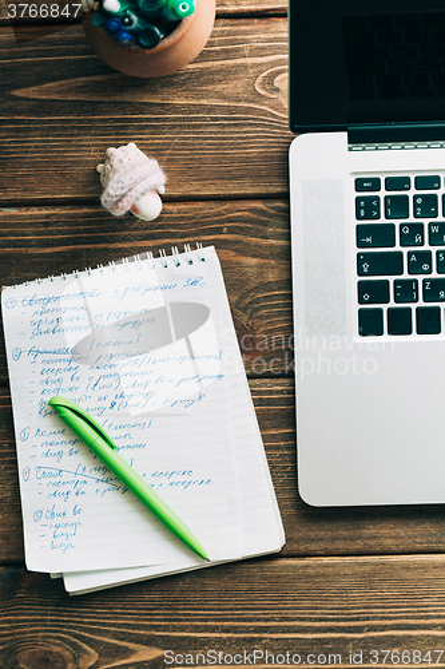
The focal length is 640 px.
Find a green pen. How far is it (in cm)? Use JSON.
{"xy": [122, 468], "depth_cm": 42.5}
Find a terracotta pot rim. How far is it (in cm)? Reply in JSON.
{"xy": [138, 47], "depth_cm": 38.6}
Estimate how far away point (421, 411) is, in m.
0.414
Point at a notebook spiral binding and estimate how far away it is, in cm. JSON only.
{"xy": [134, 262], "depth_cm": 43.7}
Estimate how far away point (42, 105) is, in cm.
43.8
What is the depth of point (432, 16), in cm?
38.6
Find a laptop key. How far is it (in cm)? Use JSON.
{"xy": [380, 264], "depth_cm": 41.1}
